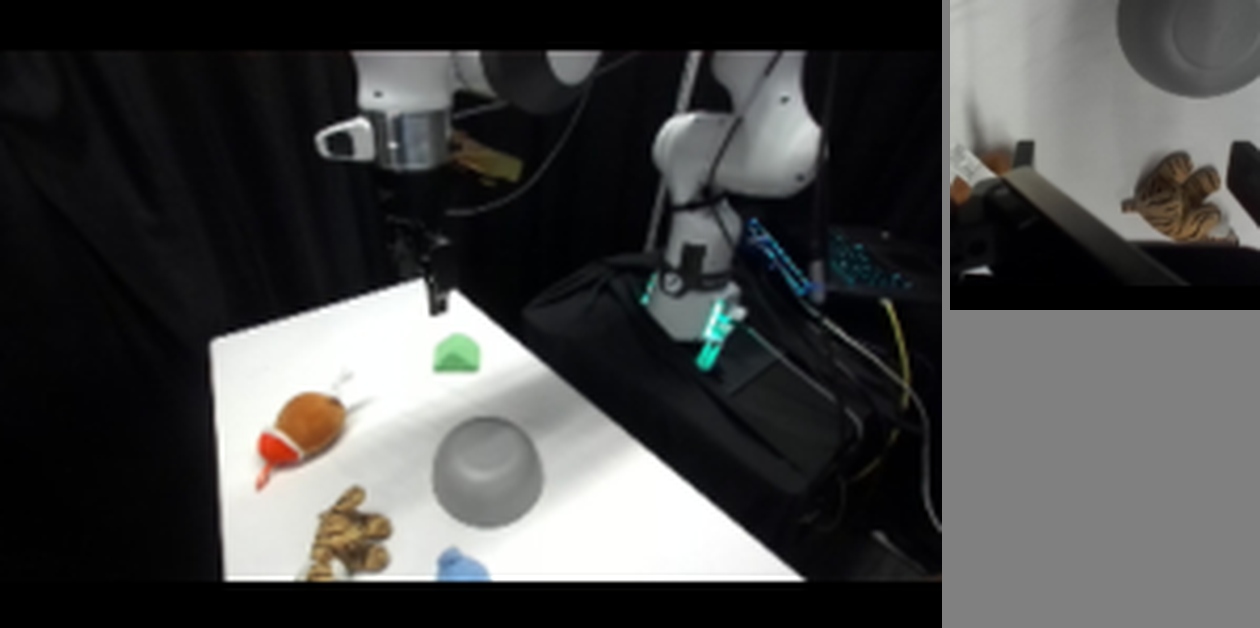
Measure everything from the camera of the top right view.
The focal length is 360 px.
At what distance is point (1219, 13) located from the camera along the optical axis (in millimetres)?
332

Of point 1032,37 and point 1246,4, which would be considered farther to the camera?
point 1032,37

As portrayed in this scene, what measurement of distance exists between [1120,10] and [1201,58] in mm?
98

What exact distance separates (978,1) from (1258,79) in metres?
0.325

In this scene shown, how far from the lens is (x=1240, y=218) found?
503 mm

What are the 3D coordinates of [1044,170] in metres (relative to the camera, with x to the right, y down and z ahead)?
(-0.077, 0.019, 0.462)

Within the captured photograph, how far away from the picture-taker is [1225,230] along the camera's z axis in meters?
0.492

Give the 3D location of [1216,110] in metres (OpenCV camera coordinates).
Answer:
(0.128, -0.054, 0.439)

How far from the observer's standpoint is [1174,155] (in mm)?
457

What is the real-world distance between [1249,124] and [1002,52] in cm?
29.9

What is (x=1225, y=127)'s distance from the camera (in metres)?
0.449

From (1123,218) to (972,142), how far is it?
21.7 centimetres

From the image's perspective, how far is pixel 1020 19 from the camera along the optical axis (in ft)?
1.246

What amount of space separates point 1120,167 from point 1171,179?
6.2cm

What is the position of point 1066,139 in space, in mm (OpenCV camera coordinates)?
(-48, -19, 446)

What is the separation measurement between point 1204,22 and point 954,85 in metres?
0.282

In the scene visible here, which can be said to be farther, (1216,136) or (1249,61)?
(1216,136)

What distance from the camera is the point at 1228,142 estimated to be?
0.458 meters

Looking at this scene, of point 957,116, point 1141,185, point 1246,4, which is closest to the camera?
point 1246,4

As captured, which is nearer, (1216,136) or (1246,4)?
(1246,4)

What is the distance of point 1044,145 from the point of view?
0.448m

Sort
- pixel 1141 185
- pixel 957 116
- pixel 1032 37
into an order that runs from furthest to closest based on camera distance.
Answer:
pixel 1141 185, pixel 957 116, pixel 1032 37

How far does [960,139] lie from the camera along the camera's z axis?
439mm
